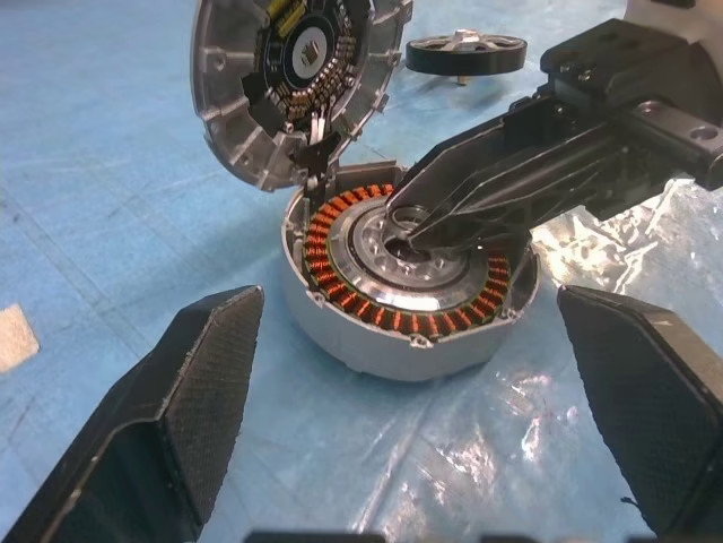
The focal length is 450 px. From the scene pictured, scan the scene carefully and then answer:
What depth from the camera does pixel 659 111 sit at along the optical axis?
126mm

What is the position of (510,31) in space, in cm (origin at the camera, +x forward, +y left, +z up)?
(41.5, -13.7, 22.7)

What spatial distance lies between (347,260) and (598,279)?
12.5 cm

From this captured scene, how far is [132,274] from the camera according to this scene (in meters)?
0.17

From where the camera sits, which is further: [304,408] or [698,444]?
[304,408]

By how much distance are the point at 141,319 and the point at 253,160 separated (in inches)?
2.83

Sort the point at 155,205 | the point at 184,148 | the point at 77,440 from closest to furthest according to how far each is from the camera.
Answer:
the point at 77,440 → the point at 155,205 → the point at 184,148

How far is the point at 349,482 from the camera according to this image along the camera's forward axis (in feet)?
0.44

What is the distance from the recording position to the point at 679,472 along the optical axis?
0.07 meters

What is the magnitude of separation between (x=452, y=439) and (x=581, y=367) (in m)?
0.06

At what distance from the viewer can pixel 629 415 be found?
0.259ft

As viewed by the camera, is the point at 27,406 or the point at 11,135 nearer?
the point at 27,406

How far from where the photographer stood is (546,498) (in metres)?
0.14

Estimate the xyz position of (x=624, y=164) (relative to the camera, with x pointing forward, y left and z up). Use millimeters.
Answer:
(143, -84, 35)

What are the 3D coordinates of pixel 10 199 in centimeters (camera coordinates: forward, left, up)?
(18.9, 15.2, 3.2)

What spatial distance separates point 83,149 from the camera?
0.718ft

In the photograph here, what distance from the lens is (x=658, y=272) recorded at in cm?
21.3

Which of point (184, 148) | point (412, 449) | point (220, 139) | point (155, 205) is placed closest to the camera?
point (220, 139)

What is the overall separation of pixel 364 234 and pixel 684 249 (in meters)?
0.18

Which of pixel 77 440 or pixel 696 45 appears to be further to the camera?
pixel 696 45

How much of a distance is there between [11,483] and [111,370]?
0.04 metres

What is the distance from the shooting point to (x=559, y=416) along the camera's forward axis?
157mm

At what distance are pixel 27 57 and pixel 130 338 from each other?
0.792ft
